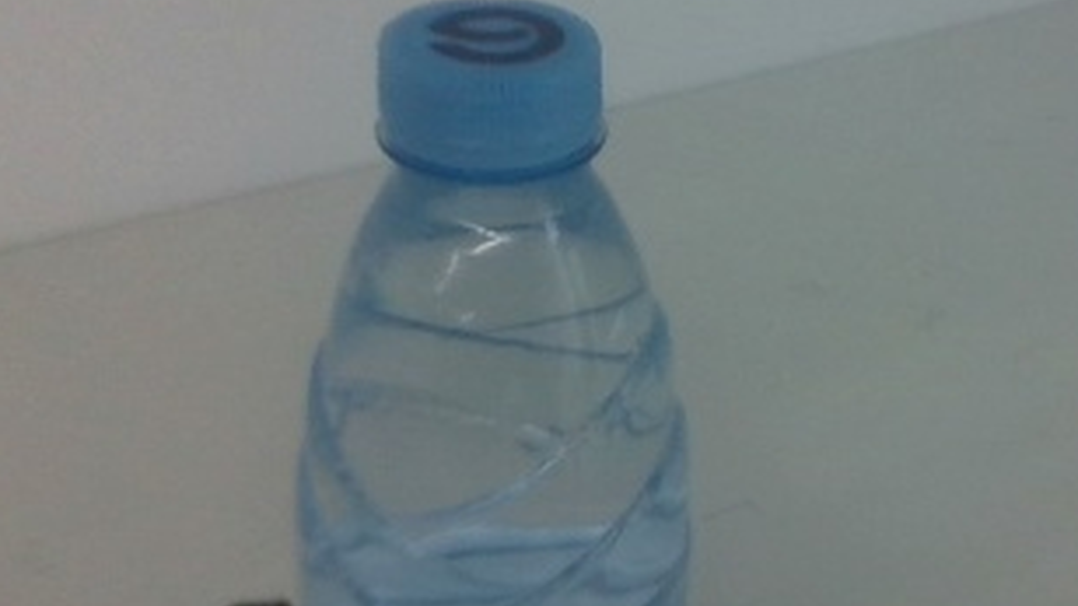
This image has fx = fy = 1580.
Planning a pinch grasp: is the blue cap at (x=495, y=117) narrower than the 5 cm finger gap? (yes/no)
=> Yes
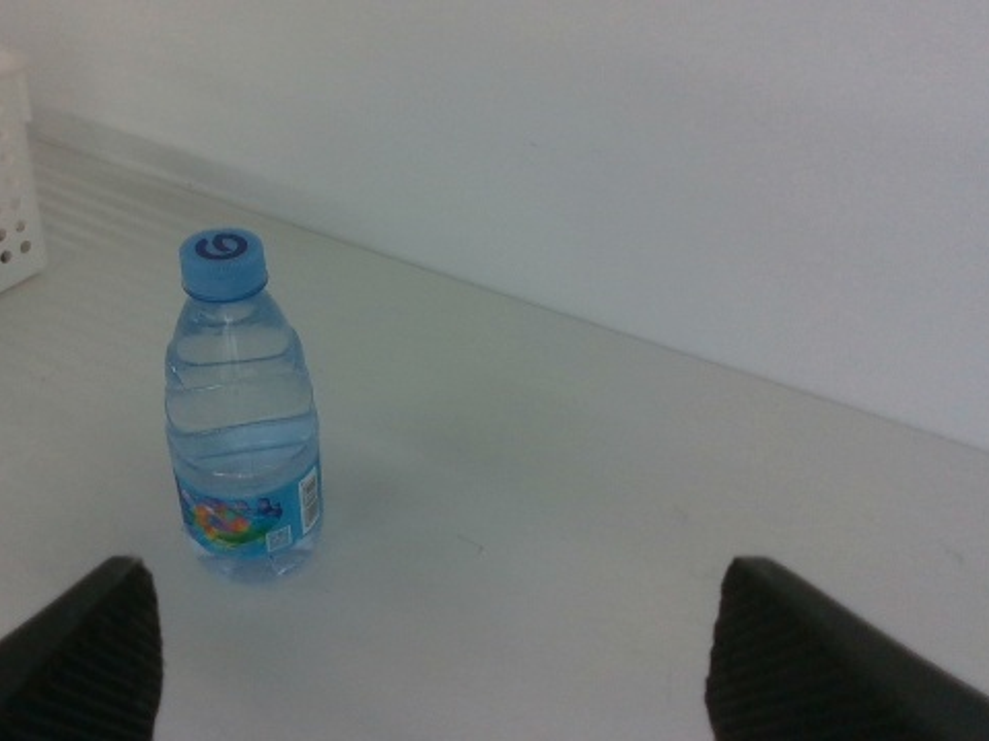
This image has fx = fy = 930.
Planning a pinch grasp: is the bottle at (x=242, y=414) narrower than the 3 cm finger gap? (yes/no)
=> No
